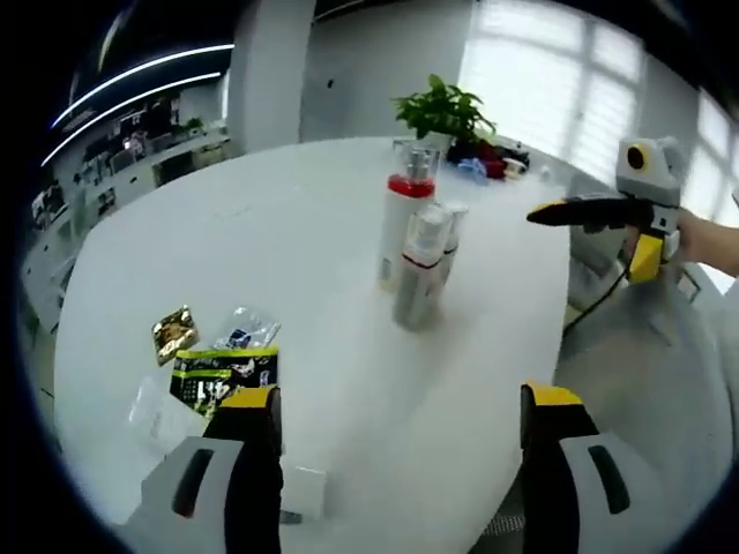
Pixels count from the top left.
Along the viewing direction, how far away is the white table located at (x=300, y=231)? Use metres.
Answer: About 0.363 metres.
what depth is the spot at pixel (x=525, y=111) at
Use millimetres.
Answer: About 1512 millimetres.
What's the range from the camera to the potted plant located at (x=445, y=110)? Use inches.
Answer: About 30.8 inches.
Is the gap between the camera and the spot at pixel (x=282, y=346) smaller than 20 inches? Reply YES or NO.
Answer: YES.
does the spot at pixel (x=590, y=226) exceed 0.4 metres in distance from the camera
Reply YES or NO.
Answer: NO.
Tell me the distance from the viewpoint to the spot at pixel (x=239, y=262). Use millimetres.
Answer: About 290 millimetres.
